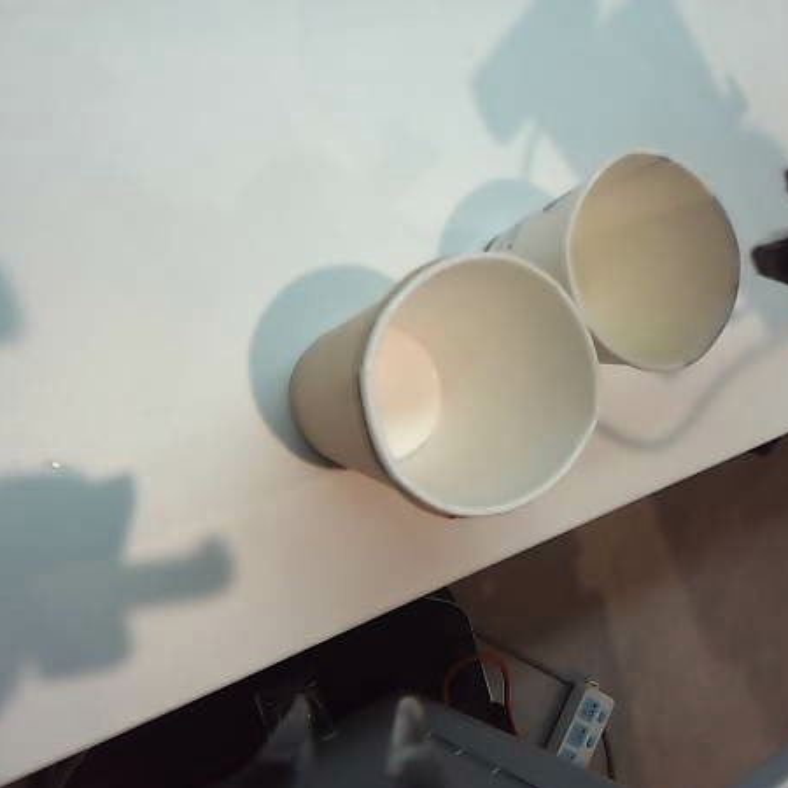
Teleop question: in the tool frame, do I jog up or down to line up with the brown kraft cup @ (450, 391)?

For pointing at the brown kraft cup @ (450, 391), the required vertical shift in the tool frame is down.

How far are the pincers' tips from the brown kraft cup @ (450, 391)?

The separation between the fingertips and the brown kraft cup @ (450, 391) measures 21.5 cm.

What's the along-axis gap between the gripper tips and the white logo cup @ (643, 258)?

The fingertips would come level with the white logo cup @ (643, 258) after a forward move of 23.5 cm.

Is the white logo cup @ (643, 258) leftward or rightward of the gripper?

Relative to my fingers, the white logo cup @ (643, 258) is on my right.

